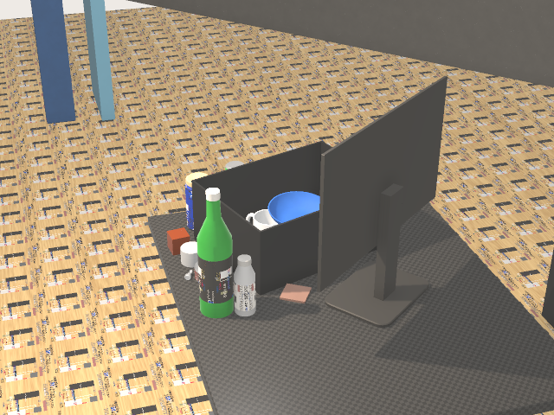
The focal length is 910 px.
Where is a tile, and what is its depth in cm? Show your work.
Pixel: (295, 293)
Edge pixels: (282, 291), (308, 295)
Apparent size = sqrt((308 - 282)**2 + (295 - 291)**2) = 26 px
Actual size ~ 6.0 cm
Depth = focal length * actual size / apparent size = 910 * 6.0 / 26 = 210.0 cm
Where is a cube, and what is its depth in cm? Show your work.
Pixel: (177, 239)
Edge pixels: (168, 243), (189, 239)
Apparent size = sqrt((189 - 168)**2 + (243 - 239)**2) = 21 px
Actual size ~ 5.3 cm
Depth = focal length * actual size / apparent size = 910 * 5.3 / 21 = 229.7 cm
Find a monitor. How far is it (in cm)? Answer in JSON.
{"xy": [376, 206], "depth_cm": 194.2}
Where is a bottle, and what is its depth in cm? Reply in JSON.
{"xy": [244, 287], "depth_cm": 197.9}
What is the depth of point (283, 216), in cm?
221.4
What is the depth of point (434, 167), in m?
2.14
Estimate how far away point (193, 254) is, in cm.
217.1
